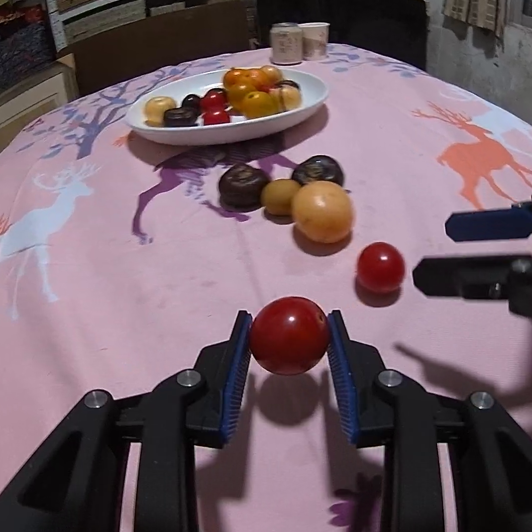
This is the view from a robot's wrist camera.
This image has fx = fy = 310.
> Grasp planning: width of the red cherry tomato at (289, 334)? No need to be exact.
29 mm.
